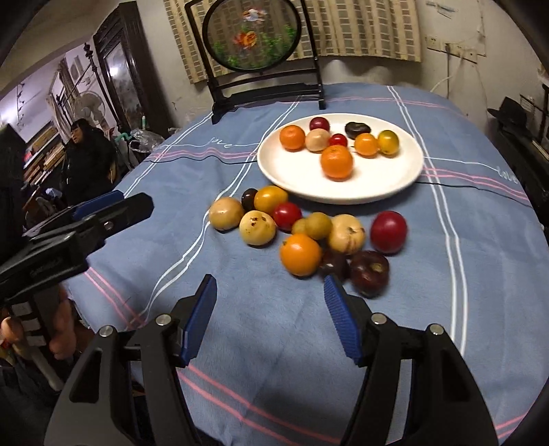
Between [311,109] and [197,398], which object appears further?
[311,109]

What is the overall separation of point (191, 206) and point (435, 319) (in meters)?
0.347

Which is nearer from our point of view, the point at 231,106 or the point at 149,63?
the point at 231,106

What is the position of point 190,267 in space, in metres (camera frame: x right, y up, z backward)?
(-0.096, -0.052, -0.234)

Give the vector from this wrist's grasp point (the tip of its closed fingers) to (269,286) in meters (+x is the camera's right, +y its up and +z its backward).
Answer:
(-0.004, -0.024, -0.068)

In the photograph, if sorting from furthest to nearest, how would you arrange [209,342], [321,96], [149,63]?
[149,63] > [321,96] > [209,342]

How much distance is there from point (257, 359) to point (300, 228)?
0.129 metres

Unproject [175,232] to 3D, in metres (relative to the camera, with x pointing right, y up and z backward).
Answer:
(-0.139, -0.012, -0.283)

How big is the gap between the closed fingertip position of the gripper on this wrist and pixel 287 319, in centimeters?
6.4

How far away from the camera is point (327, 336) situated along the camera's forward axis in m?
0.154

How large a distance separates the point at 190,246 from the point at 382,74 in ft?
4.042

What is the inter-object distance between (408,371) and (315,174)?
0.876 ft

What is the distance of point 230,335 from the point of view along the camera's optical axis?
16.8cm

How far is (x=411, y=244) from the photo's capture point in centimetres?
18.6

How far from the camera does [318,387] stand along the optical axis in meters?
0.122

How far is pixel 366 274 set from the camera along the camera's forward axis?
15.6cm

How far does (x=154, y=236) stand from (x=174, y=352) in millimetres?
274

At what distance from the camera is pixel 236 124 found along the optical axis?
52.1cm

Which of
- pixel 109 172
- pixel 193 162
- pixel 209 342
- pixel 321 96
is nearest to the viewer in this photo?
pixel 209 342

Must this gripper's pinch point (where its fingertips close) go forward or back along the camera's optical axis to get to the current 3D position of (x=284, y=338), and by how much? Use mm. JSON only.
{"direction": "forward", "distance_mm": 31}

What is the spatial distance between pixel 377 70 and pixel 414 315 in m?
1.217

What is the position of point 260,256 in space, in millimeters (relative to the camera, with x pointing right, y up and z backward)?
(-12, -34, -224)

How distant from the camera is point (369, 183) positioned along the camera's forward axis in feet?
0.842

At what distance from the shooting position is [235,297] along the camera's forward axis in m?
0.195

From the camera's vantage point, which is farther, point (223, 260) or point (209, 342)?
point (223, 260)

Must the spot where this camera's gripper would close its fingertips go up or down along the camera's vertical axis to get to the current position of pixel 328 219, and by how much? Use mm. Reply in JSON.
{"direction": "up", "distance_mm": 41}

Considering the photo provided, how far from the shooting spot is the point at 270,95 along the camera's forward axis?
56.5 cm
